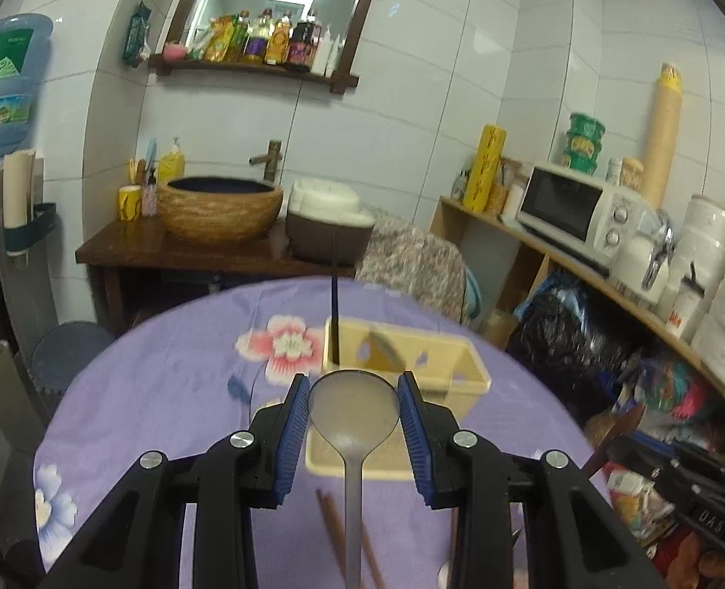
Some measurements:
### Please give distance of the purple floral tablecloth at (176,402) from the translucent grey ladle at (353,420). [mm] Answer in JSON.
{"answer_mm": 301}

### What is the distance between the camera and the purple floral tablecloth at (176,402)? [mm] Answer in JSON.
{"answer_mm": 304}

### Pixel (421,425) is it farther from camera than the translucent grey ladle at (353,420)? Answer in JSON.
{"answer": false}

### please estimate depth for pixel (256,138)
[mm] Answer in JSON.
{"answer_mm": 992}

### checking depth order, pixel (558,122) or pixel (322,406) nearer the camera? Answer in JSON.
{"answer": "pixel (322,406)"}

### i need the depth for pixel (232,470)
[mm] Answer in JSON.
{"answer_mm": 62}

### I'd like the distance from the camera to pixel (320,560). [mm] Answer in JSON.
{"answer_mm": 198}

